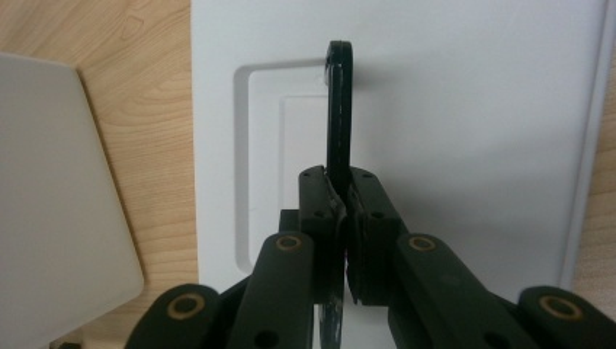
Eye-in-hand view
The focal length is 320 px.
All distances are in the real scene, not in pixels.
As the crow flies, point <55, 51> to point <172, 45> is 6.5 in.
Along the optical axis, point <26, 47> is offset behind point <198, 229> by 5.3 in.
Relative to the camera, point <29, 112> sits at a depth of 9.2 in.
Seen from the camera, point <55, 51> lies at a depth of 11.7 in.
distance from point <58, 98> to point <198, 229> is roughly 7.1 in
Behind point <172, 45>, at a greater camera distance, sits point <93, 119>, by 2.4 in.
